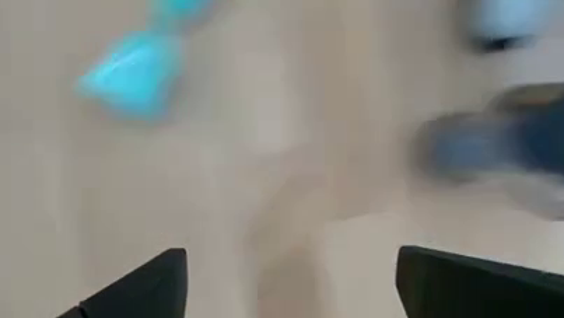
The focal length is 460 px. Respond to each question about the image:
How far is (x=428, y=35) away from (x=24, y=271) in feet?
0.927

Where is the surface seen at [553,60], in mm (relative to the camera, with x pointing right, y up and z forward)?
(180, 65, 319)

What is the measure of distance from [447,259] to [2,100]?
0.252 m

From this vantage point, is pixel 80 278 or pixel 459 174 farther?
pixel 459 174

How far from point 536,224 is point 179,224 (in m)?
0.233

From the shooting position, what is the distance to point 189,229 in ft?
0.863

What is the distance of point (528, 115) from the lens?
237mm

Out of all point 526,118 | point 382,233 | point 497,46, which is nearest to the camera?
point 526,118

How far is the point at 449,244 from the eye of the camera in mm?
295

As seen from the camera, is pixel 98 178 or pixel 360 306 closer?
pixel 98 178

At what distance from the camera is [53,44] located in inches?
10.08

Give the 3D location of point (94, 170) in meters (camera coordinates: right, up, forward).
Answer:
(-0.108, -0.007, 0.255)

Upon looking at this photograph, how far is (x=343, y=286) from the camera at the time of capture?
0.279 m

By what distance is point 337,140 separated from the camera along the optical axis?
285mm

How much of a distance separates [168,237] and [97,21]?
13.1 centimetres

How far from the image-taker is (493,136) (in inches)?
11.25

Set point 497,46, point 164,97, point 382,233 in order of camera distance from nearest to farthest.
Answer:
1. point 164,97
2. point 382,233
3. point 497,46

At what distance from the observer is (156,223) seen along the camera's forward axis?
0.851ft

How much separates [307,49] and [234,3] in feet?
0.169

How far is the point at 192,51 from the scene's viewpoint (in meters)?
0.272

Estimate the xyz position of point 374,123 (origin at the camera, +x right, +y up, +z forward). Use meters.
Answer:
(0.057, 0.021, 0.291)

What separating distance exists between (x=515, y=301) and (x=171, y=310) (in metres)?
0.061

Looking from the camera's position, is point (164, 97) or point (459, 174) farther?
point (459, 174)
